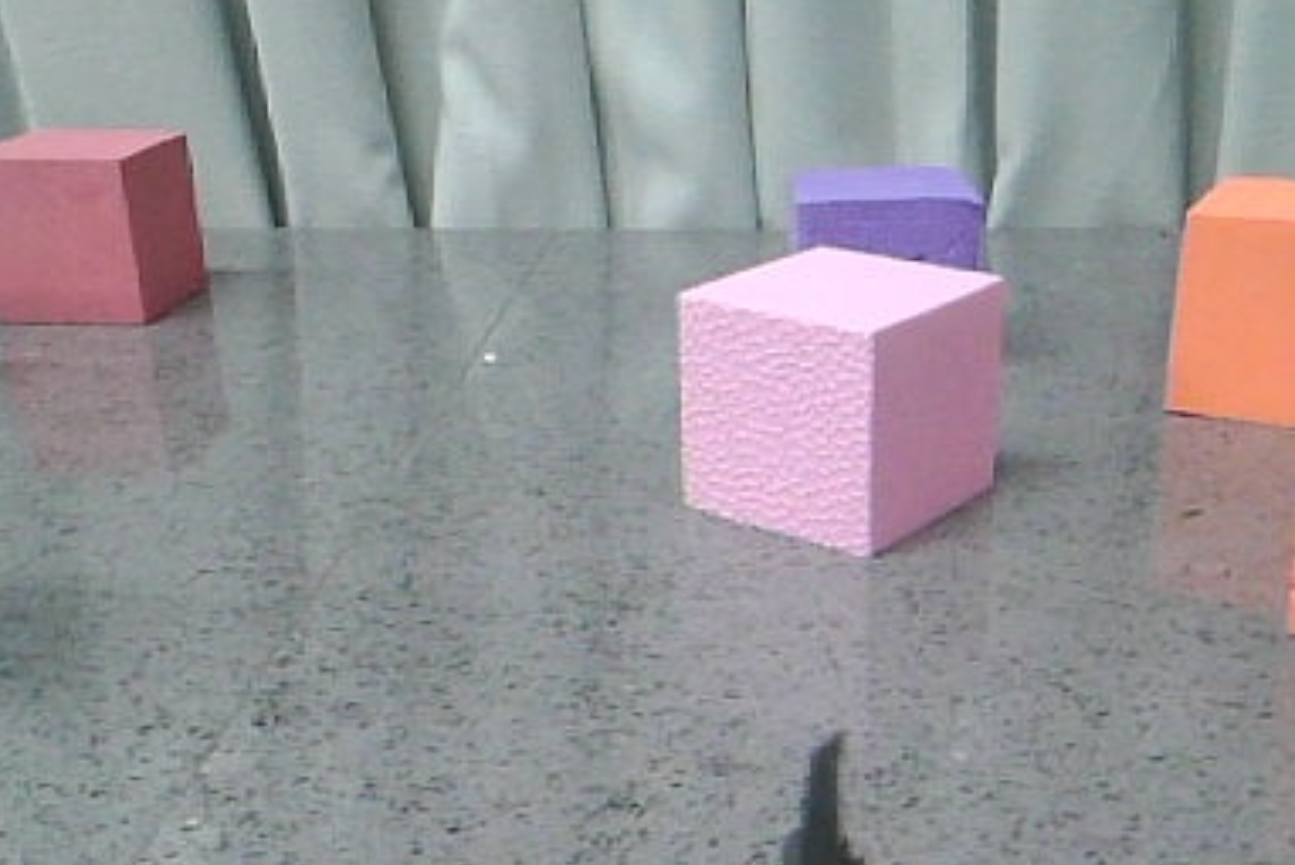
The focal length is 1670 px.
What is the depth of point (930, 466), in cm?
42.9
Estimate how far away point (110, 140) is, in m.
0.626
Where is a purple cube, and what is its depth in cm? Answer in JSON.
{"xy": [917, 215], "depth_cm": 53.5}
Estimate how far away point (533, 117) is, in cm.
74.2
